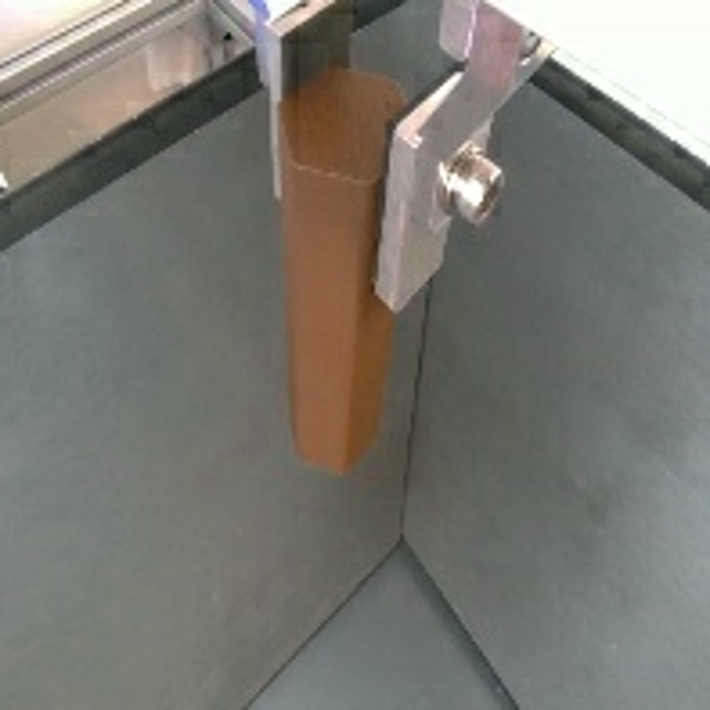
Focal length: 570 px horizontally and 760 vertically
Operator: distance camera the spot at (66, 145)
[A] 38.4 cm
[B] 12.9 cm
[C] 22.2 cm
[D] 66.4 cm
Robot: [D] 66.4 cm
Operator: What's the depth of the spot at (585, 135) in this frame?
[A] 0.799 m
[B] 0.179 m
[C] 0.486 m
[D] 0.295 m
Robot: [D] 0.295 m
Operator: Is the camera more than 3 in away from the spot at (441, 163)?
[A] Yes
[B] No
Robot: [A] Yes
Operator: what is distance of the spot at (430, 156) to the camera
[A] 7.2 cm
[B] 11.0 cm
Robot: [B] 11.0 cm
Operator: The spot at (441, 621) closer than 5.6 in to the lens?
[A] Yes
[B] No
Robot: [B] No
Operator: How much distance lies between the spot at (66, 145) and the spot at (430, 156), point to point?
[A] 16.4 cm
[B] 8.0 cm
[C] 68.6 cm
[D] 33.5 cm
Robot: [C] 68.6 cm
